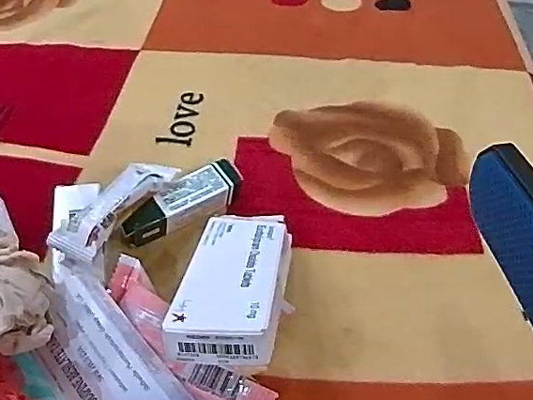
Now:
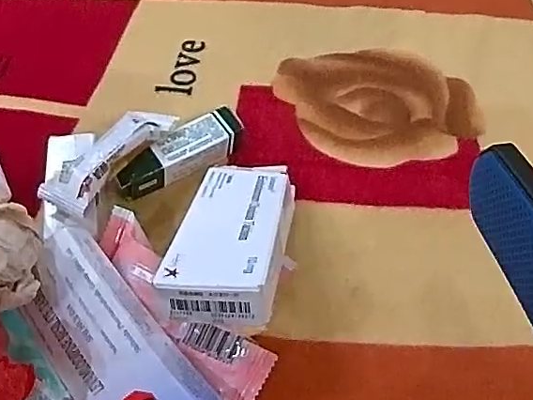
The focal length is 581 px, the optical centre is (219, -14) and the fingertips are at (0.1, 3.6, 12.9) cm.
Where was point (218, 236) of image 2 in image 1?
[220, 283]
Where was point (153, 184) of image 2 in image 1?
[156, 232]
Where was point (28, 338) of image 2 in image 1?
[40, 378]
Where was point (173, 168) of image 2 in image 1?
[175, 217]
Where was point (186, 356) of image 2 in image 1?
[191, 394]
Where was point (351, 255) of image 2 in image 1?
[346, 299]
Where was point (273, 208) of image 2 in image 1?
[272, 256]
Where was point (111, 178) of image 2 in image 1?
[116, 228]
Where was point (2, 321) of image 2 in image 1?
[17, 362]
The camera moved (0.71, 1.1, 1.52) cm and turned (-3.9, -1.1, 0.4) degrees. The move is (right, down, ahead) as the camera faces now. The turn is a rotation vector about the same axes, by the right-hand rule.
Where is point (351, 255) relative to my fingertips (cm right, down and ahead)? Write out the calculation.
Same point in image 1: (346, 299)
Lens distortion: too large to triangulate
Depth ≈ 26.8 cm
Right of the camera ≈ 6.8 cm
Down from the camera ≈ 13.8 cm
Offset = (right, down, depth) − fingertips = (6.8, 13.8, 26.8) − (0.1, 3.6, 12.9) = (6.7, 10.2, 13.9) cm
Between the fingers? no
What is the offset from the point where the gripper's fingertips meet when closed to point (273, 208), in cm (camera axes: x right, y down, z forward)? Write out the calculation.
Same point in image 1: (272, 256)
Lens distortion: too large to triangulate
Depth ≈ 25.0 cm
Right of the camera ≈ 2.5 cm
Down from the camera ≈ 10.1 cm
Offset = (right, down, depth) − fingertips = (2.5, 10.1, 25.0) − (0.1, 3.6, 12.9) = (2.4, 6.5, 12.1) cm
Between the fingers? no
